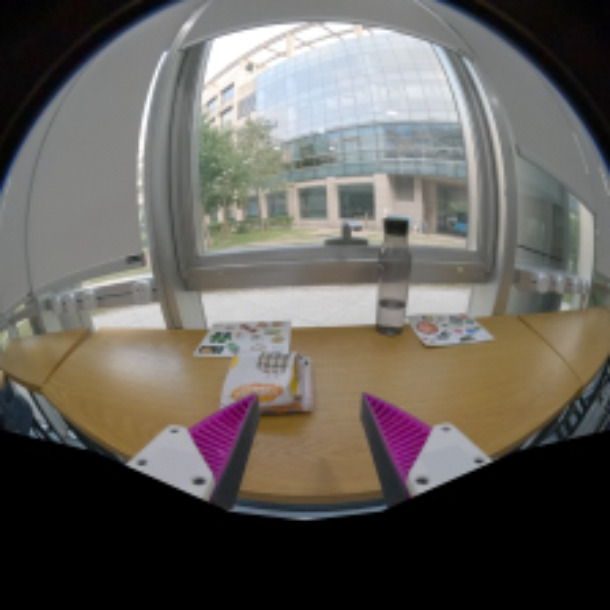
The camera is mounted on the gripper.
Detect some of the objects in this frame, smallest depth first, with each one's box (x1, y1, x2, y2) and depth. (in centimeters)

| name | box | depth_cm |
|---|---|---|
| white snack bag | [221, 351, 313, 414] | 33.6 |
| clear water bottle | [376, 215, 411, 335] | 45.1 |
| sticker sheet | [408, 313, 493, 346] | 51.7 |
| sticker sheet | [193, 321, 291, 357] | 53.7 |

